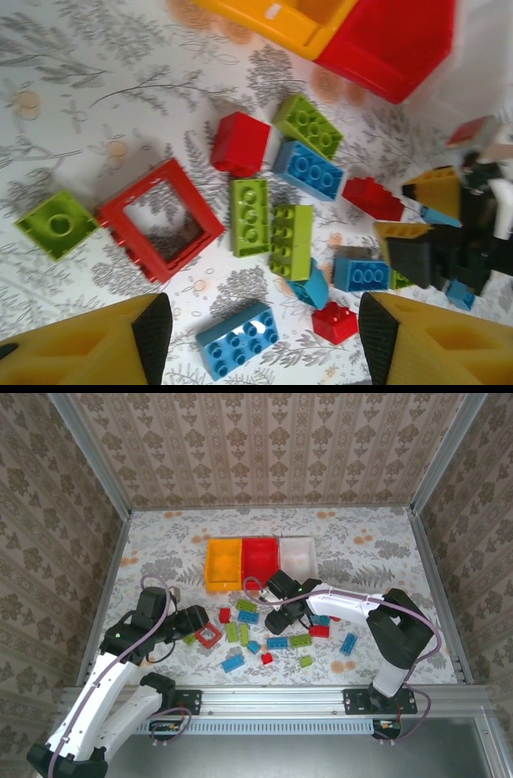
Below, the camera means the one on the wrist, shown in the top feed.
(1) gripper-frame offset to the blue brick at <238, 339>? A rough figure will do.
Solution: left by 0.02 metres, down by 0.14 metres, forward by 0.10 metres
